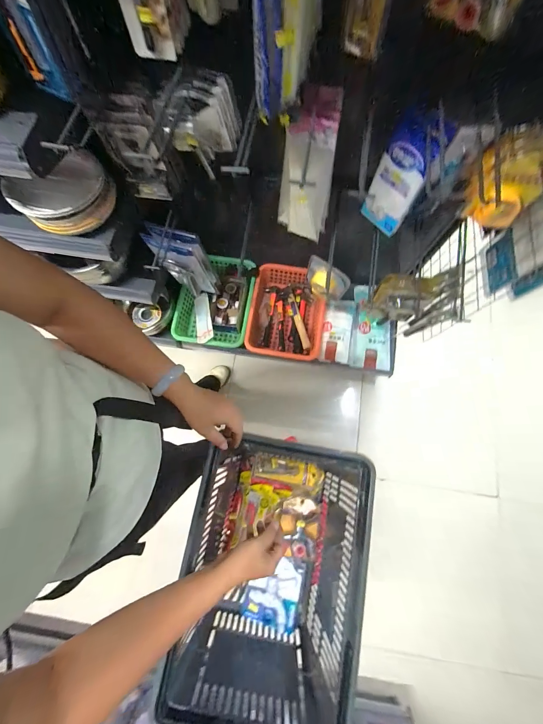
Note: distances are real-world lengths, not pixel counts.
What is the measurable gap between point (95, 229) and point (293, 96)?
49.1 centimetres

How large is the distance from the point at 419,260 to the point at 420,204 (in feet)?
1.54

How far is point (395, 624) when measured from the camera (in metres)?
1.06

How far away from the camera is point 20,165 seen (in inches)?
17.37

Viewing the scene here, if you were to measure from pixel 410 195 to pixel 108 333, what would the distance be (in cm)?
62.4

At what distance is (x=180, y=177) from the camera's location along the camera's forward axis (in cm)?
61.0

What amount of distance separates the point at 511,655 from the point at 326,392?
102.8 cm

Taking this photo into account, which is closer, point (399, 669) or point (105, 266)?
point (105, 266)

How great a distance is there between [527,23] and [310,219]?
414 millimetres

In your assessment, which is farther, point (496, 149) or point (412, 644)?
point (412, 644)

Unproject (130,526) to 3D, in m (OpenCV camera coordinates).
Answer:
(-0.190, 0.223, 0.378)

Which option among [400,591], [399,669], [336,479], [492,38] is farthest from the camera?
[400,591]

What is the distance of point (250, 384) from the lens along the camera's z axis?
1.25 meters

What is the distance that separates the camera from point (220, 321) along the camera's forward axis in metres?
1.13

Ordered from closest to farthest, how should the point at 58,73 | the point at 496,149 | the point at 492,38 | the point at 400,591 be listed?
the point at 492,38 < the point at 58,73 < the point at 496,149 < the point at 400,591

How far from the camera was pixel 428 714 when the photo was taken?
0.87 metres

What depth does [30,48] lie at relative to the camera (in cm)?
38.1

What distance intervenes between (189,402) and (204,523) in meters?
0.28

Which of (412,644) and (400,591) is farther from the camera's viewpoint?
(400,591)

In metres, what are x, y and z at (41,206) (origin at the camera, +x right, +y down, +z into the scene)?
(-0.487, -0.328, 0.590)

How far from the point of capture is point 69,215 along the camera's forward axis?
591 mm

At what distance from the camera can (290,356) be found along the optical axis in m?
1.04

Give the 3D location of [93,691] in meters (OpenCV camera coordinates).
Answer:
(-0.176, 0.326, 0.276)
